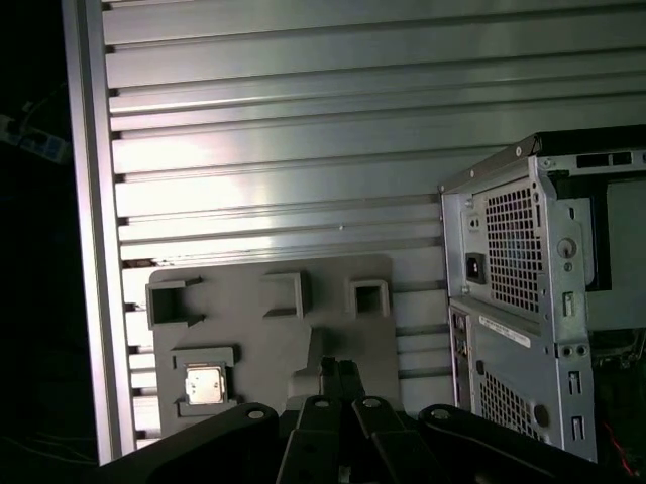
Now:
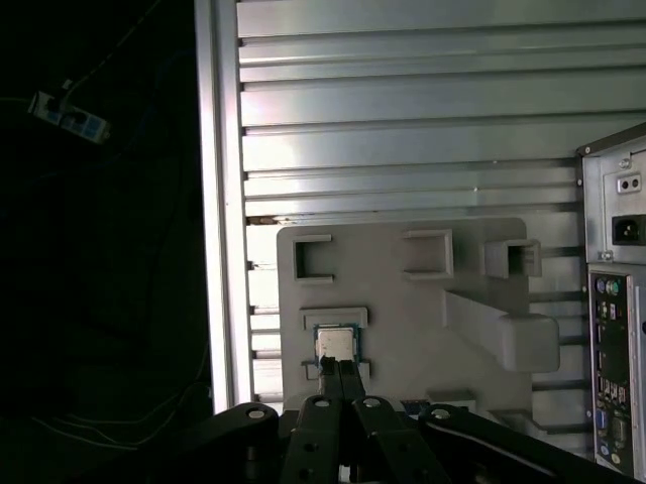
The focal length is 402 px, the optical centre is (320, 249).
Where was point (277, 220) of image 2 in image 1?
[155, 262]
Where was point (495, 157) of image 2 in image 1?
[360, 196]
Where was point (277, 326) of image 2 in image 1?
[153, 365]
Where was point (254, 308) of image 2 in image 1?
[137, 346]
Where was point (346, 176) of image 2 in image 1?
[218, 219]
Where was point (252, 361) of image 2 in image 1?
[133, 398]
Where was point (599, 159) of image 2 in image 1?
[456, 196]
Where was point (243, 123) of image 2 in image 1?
[116, 171]
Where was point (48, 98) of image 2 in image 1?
[9, 120]
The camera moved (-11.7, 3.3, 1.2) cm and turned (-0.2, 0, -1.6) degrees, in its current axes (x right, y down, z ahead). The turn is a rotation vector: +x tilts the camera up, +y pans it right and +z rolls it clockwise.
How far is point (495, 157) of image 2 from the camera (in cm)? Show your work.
Match in image 1: (360, 196)
Lens distortion: small
With the camera's turn undone = (360, 196) rotated by (0.2, 0, 1.6) degrees = (362, 196)
Shift in x = 362 − 495 = -133 px
Pixels from centre = 362 − 320 = 42 px
Depth = (focal length × move right − pixels from centre × move ahead) / shift = (402 × (-11.7) − 42 × 1.2) / (-133) = (-4703.4 − 50.4) / (-133) = -4753.8 / (-133) = 35.7 cm
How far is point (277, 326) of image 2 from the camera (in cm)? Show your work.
Match in image 1: (153, 365)
Lens distortion: small
With the camera's turn undone = (153, 365) rotated by (0.2, 0, 1.6) degrees = (150, 359)
Shift in x = 150 − 277 = -127 px
Pixels from centre = 150 − 320 = -170 px
Depth = (focal length × move right − pixels from centre × move ahead) / shift = (402 × (-11.7) − (-170) × 1.2) / (-127) = (-4703.4 − (-204)) / (-127) = -4499.4 / (-127) = 35.4 cm
